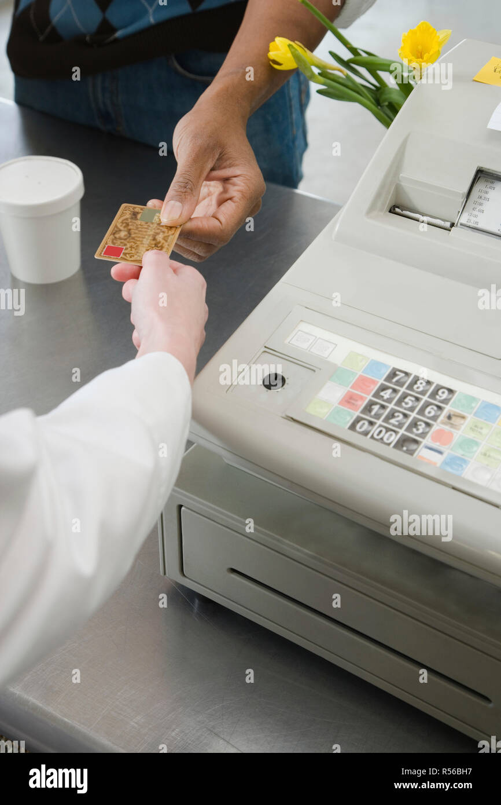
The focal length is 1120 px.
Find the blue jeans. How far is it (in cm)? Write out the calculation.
Location: (167, 101)
Endpoints: (15, 80), (305, 128)
Size in the image = √((305 − 15)² + (128 − 80)²) = 294 px
Real size ≈ 35.4 cm
Depth = focal length × real size ÷ size in the image = 1120 × 35.4 ÷ 294 = 134.9 cm
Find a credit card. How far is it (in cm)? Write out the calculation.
Location: (136, 235)
Endpoints: (96, 252), (179, 226)
Size in the image = √((179 − 96)² + (252 − 226)²) = 87 px
Real size ≈ 7.8 cm
Depth = focal length × real size ÷ size in the image = 1120 × 7.8 ÷ 87 = 100.4 cm
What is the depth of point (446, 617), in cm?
85.0
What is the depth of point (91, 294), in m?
1.209
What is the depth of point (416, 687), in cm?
90.3
